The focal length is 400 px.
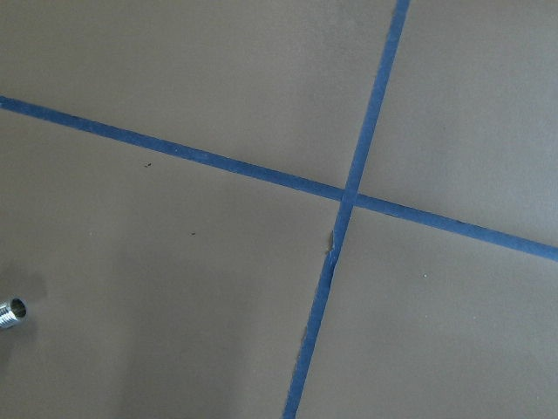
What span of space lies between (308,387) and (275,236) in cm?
11.8

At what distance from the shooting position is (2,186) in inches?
12.60

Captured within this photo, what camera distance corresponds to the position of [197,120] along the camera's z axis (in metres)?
0.321

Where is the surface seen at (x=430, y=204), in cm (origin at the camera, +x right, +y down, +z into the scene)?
(11.8, -0.3, 31.7)

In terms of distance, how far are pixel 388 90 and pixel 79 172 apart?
0.254 meters

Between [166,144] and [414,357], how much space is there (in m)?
0.256

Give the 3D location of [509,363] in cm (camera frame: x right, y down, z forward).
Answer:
(17.8, 12.0, 31.1)

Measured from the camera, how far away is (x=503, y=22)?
322 millimetres

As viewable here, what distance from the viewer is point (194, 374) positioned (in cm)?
31.3

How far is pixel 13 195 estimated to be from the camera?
32.0 cm

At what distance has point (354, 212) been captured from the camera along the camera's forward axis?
317 mm

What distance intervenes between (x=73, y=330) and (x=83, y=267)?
0.162 feet

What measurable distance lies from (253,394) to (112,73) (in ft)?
0.906

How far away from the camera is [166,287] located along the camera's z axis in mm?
316

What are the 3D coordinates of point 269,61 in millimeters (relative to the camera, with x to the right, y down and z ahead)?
(-8, -117, 323)

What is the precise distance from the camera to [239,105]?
321mm

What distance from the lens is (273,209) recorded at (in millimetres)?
317

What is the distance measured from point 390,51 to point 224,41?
0.436ft
